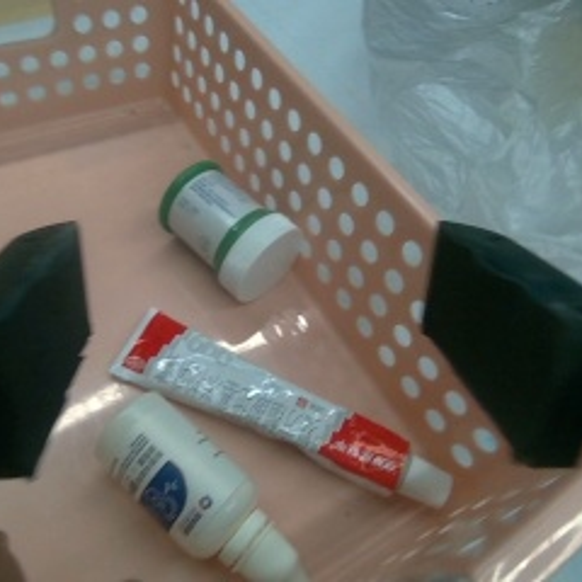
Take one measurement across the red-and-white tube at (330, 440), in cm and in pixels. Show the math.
Physical size: about 13.5 cm
Endpoints: (129, 339), (448, 499)
Size in the image = sqrt((448 - 129)^2 + (499 - 339)^2) = 357 px
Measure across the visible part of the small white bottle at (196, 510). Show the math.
Physical size: about 2.8 cm
Endpoints: (172, 534), (238, 470)
Size in the image = sqrt((238 - 172)^2 + (534 - 470)^2) = 92 px
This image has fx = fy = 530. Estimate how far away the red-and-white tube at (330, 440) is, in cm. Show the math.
Distance = focal length * physical size / size in the image = 530 * 13.5 / 357 = 20.0 cm
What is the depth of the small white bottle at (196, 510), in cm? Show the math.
Distance = focal length * physical size / size in the image = 530 * 2.8 / 92 = 16.1 cm
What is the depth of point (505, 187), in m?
0.300
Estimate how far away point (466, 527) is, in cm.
15.7
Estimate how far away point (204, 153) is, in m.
0.290
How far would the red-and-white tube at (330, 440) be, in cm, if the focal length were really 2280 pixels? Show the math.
Distance = focal length * physical size / size in the image = 2280 * 13.5 / 357 = 86.2 cm
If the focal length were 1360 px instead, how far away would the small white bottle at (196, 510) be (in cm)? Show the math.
Distance = focal length * physical size / size in the image = 1360 * 2.8 / 92 = 41.4 cm
